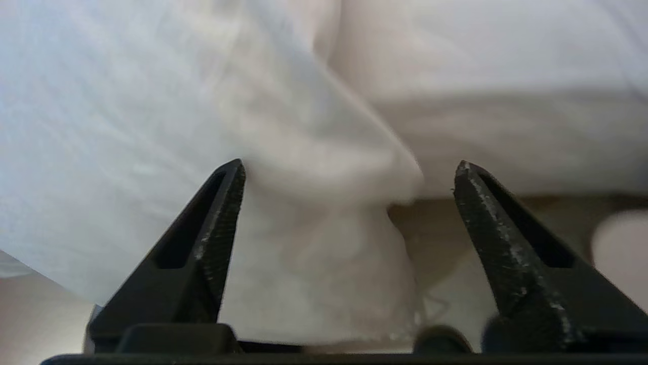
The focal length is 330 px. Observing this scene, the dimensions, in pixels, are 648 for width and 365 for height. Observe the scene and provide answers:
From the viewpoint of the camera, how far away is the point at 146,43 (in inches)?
6.14

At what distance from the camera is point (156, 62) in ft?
0.513

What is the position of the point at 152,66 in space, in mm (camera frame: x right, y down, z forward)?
(-85, -56, 158)

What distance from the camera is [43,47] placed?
173 mm

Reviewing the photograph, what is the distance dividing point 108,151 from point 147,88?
1.69 inches

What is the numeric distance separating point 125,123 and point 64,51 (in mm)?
49

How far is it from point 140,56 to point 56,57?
55mm

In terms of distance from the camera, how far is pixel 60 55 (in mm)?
171

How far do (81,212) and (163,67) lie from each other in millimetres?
101

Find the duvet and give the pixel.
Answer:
(324, 238)

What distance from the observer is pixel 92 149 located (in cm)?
17.3

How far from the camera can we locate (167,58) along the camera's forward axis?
15.4cm

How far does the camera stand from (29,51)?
0.176 metres

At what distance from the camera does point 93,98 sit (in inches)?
6.80

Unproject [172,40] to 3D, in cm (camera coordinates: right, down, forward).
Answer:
(-7.2, -6.5, 15.1)
